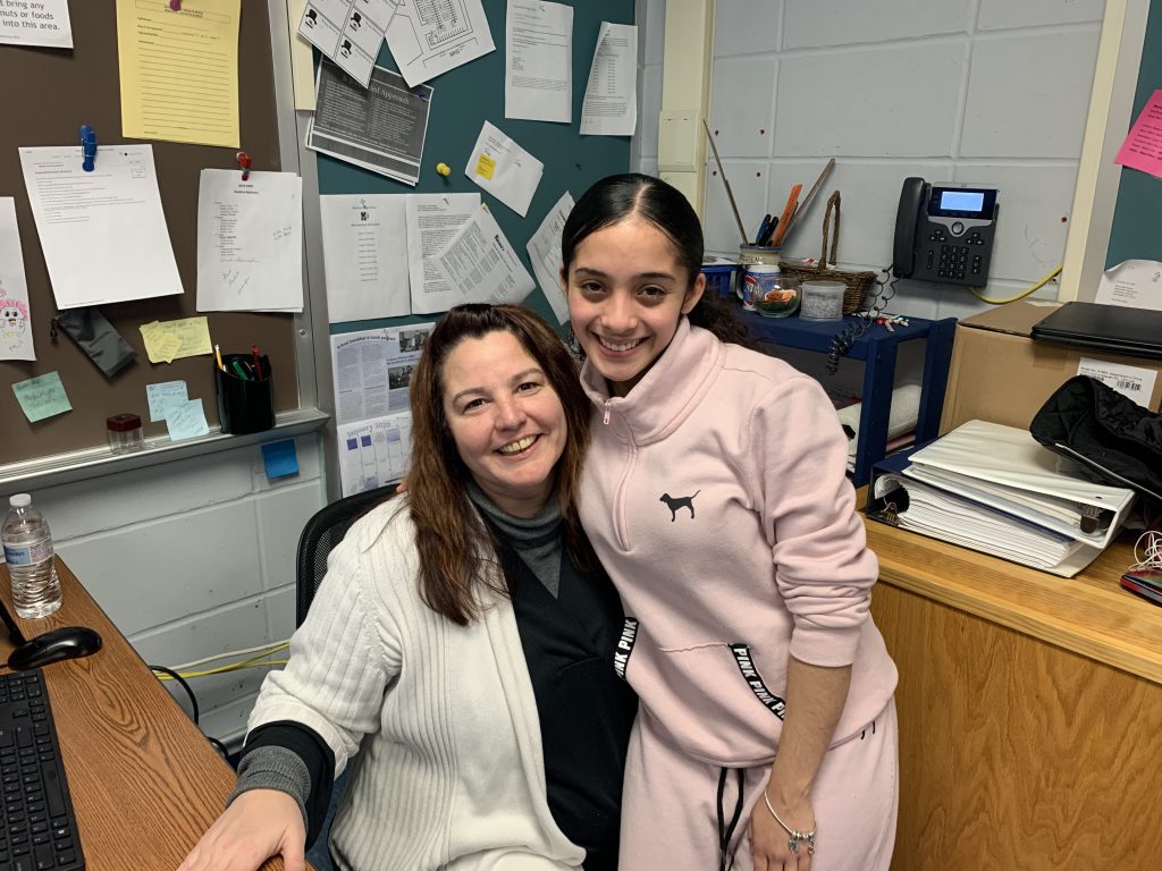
* **the white binder located at (1020,481) z distance from camera:** 5.4 ft
* **the wicker basket located at (830,273) z distance from camera:** 6.9 ft
* **the yellow cable located at (236,665) z distance from camera:** 7.2 ft
* **pixel (364,647) z distance from camera:** 4.8 ft
